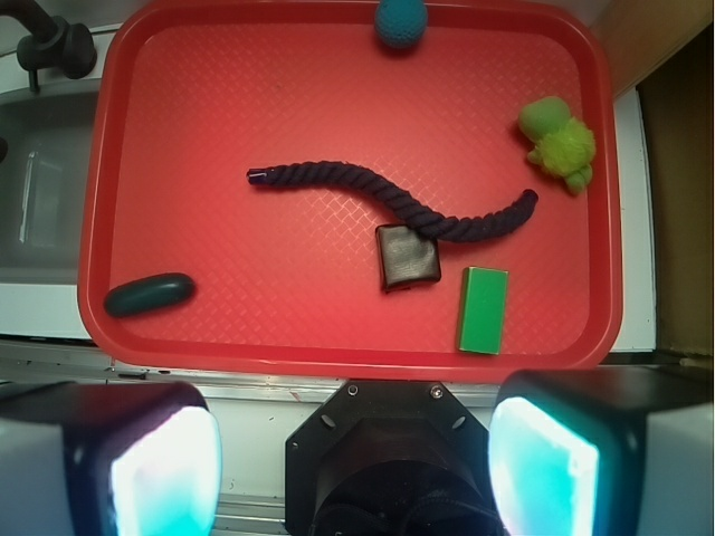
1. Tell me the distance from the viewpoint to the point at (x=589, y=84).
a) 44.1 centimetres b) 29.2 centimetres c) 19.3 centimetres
b
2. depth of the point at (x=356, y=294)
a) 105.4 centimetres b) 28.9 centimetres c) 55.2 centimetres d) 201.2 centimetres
b
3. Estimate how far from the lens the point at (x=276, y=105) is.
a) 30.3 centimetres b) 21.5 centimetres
a
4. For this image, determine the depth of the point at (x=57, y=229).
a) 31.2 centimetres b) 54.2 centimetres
a
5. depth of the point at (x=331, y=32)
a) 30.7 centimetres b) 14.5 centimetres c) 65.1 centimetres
a
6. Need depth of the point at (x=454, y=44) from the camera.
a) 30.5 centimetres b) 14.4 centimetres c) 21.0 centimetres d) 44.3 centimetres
a
